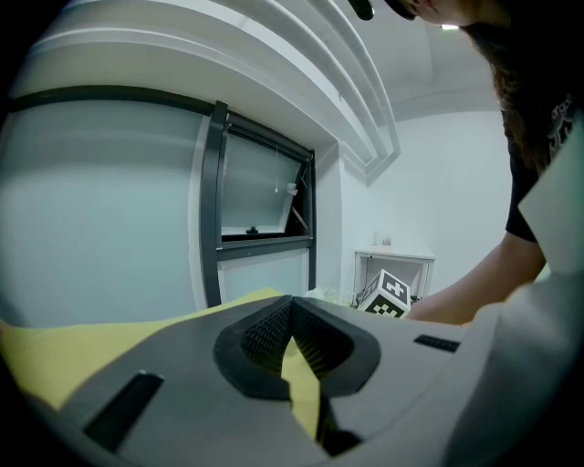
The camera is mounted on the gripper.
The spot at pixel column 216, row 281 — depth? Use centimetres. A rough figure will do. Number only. 66
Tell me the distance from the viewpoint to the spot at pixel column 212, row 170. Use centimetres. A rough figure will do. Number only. 61
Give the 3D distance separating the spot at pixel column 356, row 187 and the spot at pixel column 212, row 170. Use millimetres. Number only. 1381
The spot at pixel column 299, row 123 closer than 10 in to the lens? no
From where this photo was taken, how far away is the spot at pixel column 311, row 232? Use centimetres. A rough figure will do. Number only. 122
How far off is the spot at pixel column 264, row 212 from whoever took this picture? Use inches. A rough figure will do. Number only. 48
